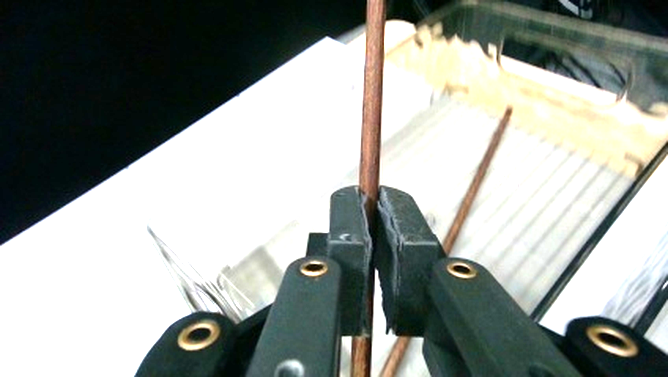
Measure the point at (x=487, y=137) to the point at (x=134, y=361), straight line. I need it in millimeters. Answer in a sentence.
A string stretched from the point at (x=487, y=137) to the point at (x=134, y=361) would measure 285 millimetres.
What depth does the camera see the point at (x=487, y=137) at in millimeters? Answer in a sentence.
Along the camera's viewing axis, the point at (x=487, y=137) is 261 millimetres out.
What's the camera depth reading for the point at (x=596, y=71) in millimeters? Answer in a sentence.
Looking through the camera, the point at (x=596, y=71) is about 214 millimetres away.
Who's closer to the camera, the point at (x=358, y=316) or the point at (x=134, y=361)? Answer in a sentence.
Looking at the point at (x=358, y=316) and the point at (x=134, y=361), the camera sits closer to the point at (x=358, y=316).
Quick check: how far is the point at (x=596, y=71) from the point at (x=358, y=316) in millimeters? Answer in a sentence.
Between the point at (x=596, y=71) and the point at (x=358, y=316), the distance is 235 millimetres.
